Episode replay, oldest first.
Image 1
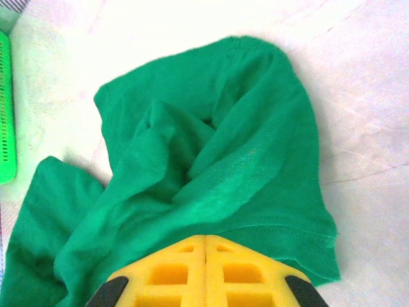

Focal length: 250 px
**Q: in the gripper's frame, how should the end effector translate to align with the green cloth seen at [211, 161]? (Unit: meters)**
Right by 0.004m, up by 0.005m

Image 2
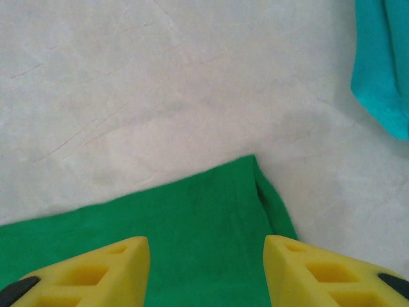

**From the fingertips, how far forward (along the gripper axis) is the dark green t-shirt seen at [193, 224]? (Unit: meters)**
0.050m

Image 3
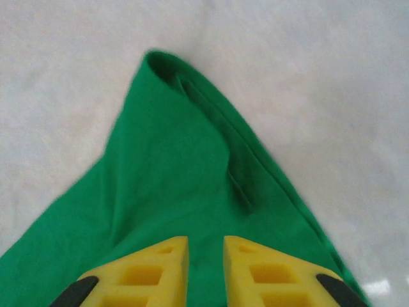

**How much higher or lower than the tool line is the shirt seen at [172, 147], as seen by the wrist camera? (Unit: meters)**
Up by 0.006m

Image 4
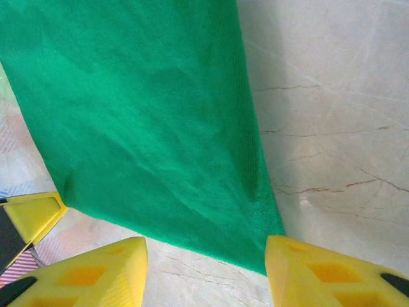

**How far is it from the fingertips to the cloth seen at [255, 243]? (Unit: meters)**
0.037m

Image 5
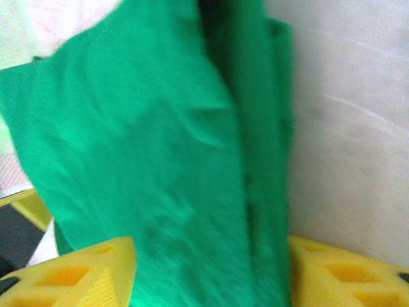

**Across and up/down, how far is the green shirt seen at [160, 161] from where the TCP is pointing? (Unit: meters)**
Left by 0.019m, up by 0.023m

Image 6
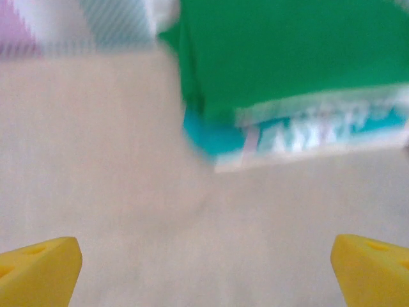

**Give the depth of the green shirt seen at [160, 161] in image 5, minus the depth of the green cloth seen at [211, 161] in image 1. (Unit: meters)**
-0.039m

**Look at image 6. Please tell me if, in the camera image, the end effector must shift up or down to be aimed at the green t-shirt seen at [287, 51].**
Up

